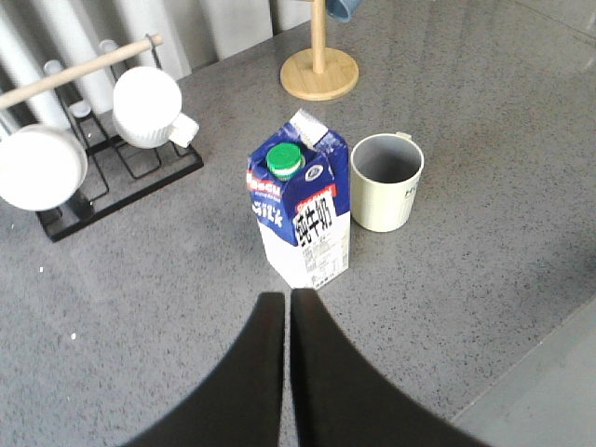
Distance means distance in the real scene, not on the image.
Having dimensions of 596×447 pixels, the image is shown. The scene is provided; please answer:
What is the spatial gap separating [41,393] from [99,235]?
0.653ft

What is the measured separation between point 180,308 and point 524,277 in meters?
0.397

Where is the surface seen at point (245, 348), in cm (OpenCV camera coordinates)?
(-1.0, 2.7, 8.4)

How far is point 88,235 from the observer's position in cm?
60.2

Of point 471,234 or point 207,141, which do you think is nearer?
point 471,234

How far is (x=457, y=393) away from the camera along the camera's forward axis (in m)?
0.458

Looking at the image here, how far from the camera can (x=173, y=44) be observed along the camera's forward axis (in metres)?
0.761

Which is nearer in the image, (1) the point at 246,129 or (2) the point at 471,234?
(2) the point at 471,234

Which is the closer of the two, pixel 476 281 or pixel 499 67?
pixel 476 281

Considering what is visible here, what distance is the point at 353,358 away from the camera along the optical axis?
0.262 feet

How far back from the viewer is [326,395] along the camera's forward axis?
0.070 m

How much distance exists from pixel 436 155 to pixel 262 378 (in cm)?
62.4

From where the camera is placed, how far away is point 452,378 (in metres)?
0.468

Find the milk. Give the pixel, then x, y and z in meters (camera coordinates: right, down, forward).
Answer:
(301, 214), at (0.003, 0.011, 0.426)

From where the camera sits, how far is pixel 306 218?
434 mm

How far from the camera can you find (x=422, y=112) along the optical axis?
2.342 feet

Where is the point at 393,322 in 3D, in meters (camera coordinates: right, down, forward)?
(0.106, 0.133, 0.509)

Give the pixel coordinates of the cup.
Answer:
[385, 182]

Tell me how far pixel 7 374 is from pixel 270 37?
2.181 feet
